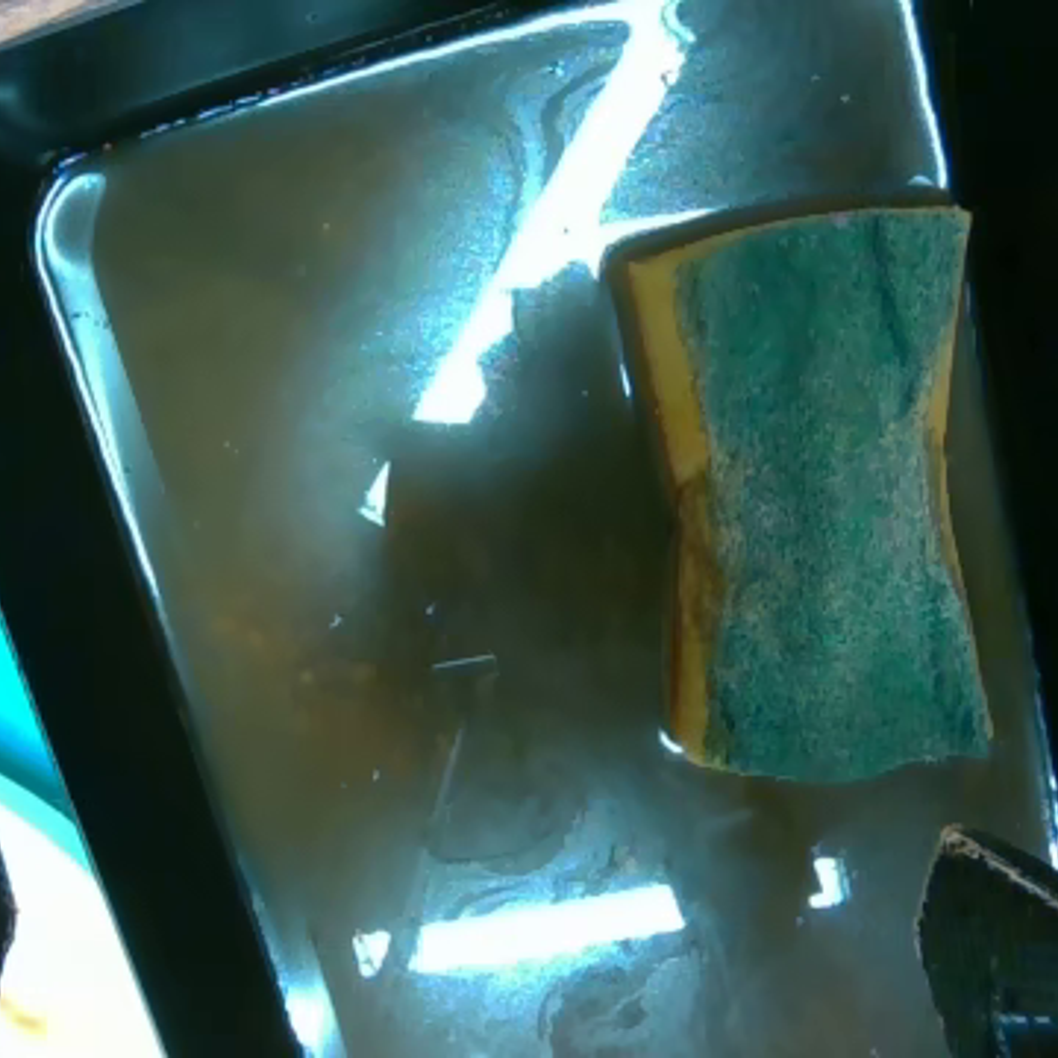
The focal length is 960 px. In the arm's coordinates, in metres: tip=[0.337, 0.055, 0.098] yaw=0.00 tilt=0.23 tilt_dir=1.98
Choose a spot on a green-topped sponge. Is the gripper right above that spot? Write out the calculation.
Green-topped sponge: at (794, 318)
Going straight down, the gripper lands at: (511, 589)
Gap right in the image ≈ 0.045 m
Gap up in the image ≈ 0.055 m
Image right, in the arm's axes = (cos(yaw), sin(yaw)) = (cos(0.00), sin(0.00)) = (1.000, 0.000)
Image up, in the arm's axes = (-sin(yaw), cos(yaw)) = (0.000, 1.000)
Move = gap right × image right + gap up × image up = 0.045 × (1.000, 0.000) + 0.055 × (0.000, 1.000) = (0.045, 0.055) m
Target = tip + move = (0.337, 0.055) + (0.045, 0.055) = (0.382, 0.110) m
Length of the move = √(0.045² + 0.055²) = 0.071 m
Lined up (within 0.02 m)? 0.071 ≥ 0.02, so no
